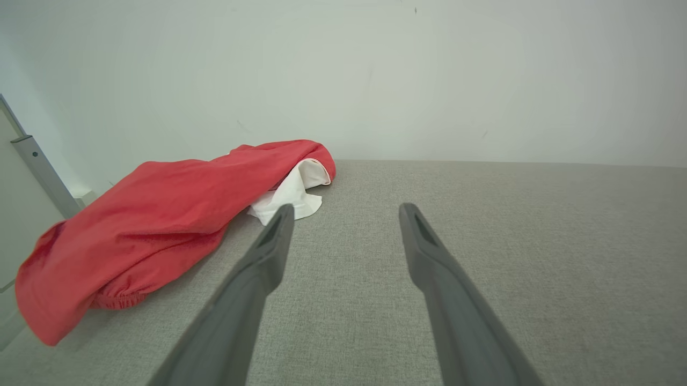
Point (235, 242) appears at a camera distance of 30.1 cm.
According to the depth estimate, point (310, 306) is 23.2 cm from the camera.
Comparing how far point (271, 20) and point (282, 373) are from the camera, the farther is point (271, 20).
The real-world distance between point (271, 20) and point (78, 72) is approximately 52.4 cm.
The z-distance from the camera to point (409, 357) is 19.5 cm.
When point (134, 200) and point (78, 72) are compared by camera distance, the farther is point (78, 72).
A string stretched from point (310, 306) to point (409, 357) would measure 9.0 cm.
